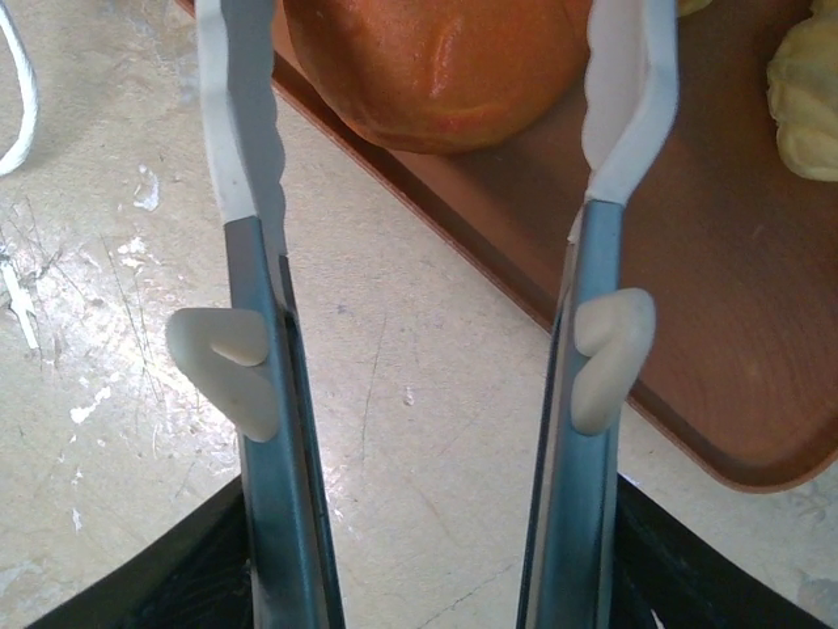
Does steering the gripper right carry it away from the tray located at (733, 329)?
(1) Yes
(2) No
2

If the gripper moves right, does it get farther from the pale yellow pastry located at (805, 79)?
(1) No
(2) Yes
1

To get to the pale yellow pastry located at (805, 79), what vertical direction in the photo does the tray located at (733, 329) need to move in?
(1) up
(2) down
1

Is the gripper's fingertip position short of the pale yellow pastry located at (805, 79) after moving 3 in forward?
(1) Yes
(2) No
1

